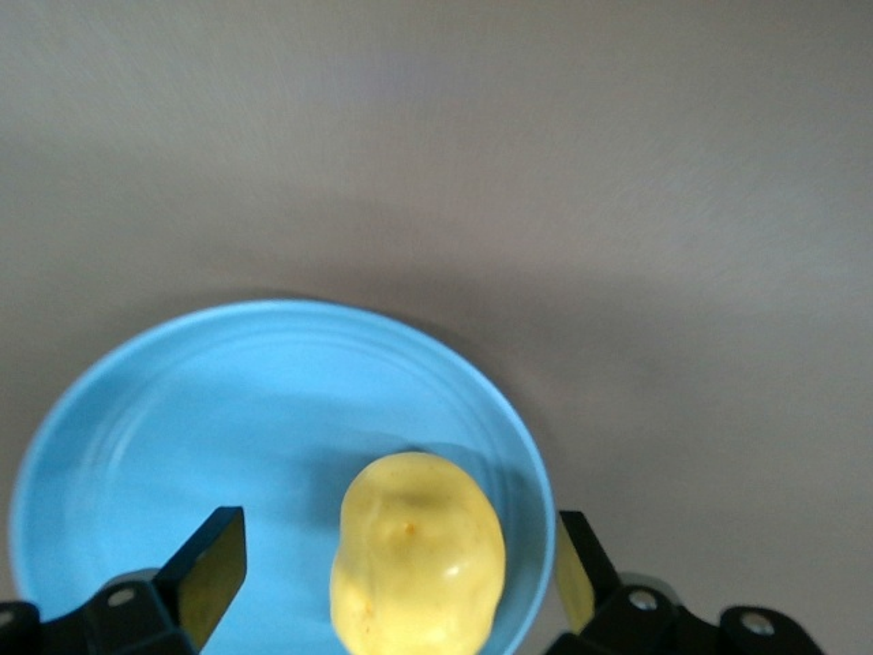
- Give a pixel on a plate, and its distance along the optical axis in inches. If it isn't there, say "not visible".
= (206, 425), 7.8 inches
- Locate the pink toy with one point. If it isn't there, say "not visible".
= not visible
